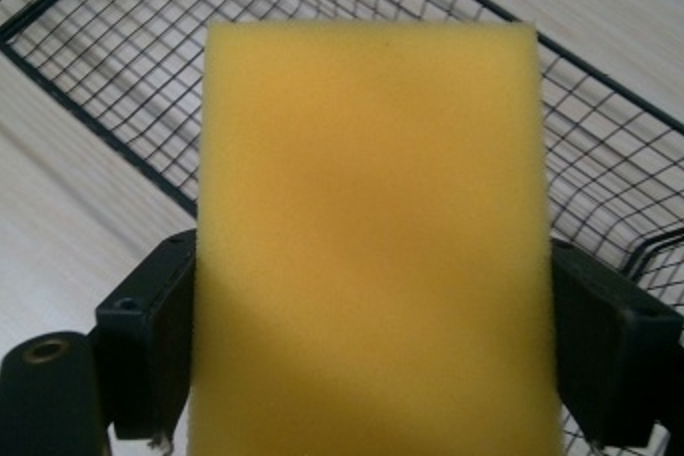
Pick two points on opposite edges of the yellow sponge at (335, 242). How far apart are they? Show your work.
Physical size ≈ 6.4 cm
Opposite edges: (199, 242), (547, 242)
Size in pixels = 547 - 199 = 348 px
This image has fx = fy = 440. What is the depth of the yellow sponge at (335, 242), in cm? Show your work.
Depth = focal length * physical size / size in pixels = 440 * 6.4 / 348 = 8.1 cm
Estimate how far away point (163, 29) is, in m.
0.27
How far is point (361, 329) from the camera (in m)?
0.08
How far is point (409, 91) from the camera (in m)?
0.08
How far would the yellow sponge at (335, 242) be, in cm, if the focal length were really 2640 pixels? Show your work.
Depth = focal length * physical size / size in pixels = 2640 * 6.4 / 348 = 48.6 cm
